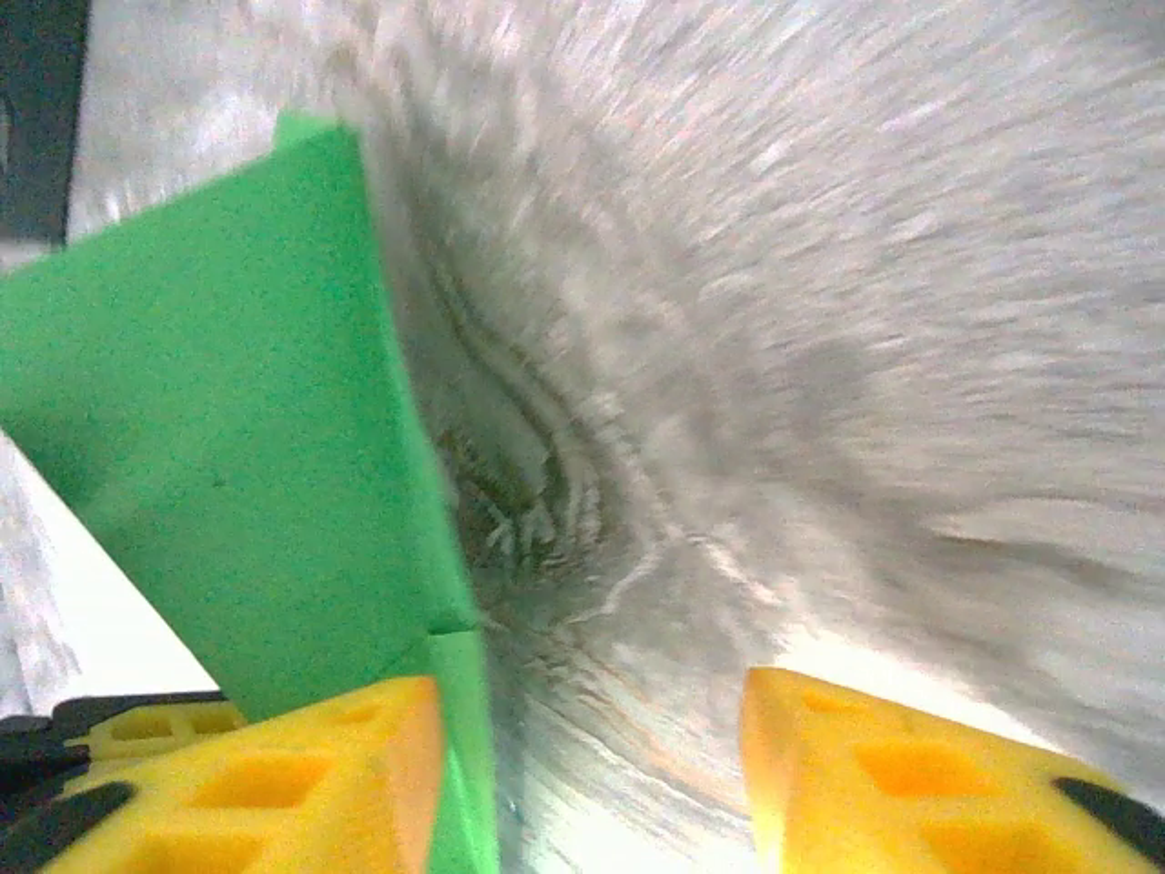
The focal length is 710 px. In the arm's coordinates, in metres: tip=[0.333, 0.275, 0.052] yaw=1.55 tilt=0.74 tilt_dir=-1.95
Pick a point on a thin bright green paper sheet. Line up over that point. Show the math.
Thin bright green paper sheet: at (204, 386)
Spot straight below the gripper: (727, 614)
Gap right in the image ≈ -0.066 m
Gap up in the image ≈ 0.040 m
Image right, in the arm's axes = (cos(yaw), sin(yaw)) = (cos(1.55), sin(1.55)) = (0.021, 1.000)
Image up, in the arm's axes = (-sin(yaw), cos(yaw)) = (-1.000, 0.021)
Move = gap right * image right + gap up * image up = -0.066 * (0.021, 1.000) + 0.040 * (-1.000, 0.021) = (-0.041, -0.065) m
Goal = tip + move = (0.333, 0.275) + (-0.041, -0.065) = (0.292, 0.210) m
Length of the move = sqrt((-0.041)^2 + (-0.065)^2) = 0.077 m
Lined up already (within 0.02 m)? 0.077 >= 0.02, so no
